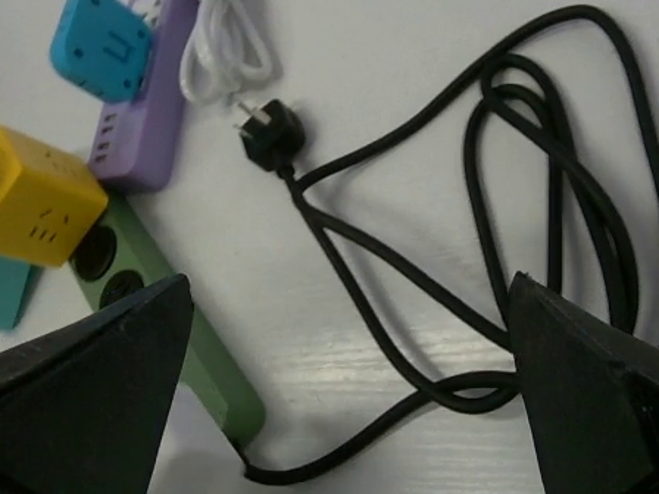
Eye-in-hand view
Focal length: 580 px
Query: Measuring each object's horizontal distance from the right edge of the image, which is farther, the green power strip or the black plug at <272, 134>?
Result: The green power strip
Query: Trading the positions of the green power strip and the black plug at <272, 134>, which of them, the green power strip or the black plug at <272, 134>, moves to the left?
Result: The black plug
Query: Cutting the print down the middle and keeping only the right piece, would you still have most of the white plug at <197, 480>?
Result: No
Query: Sharing only one half of the picture, right or left, which half would mostly show the white plug at <197, 480>?
Result: Left
